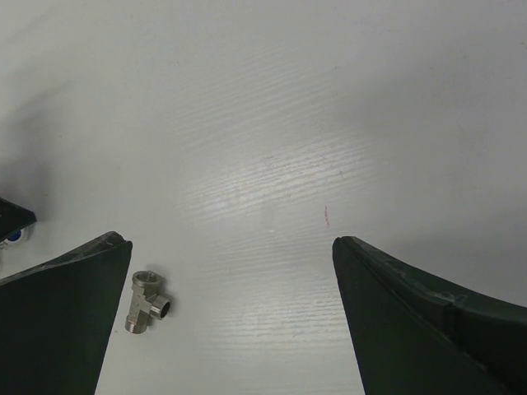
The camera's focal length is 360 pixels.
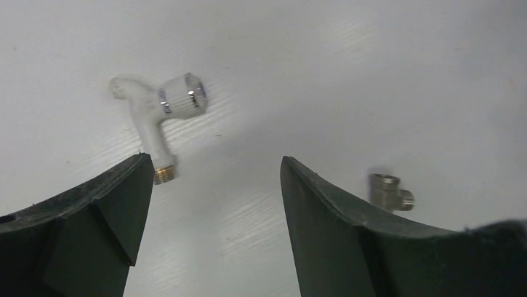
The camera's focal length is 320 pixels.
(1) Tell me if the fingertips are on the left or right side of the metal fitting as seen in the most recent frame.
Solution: left
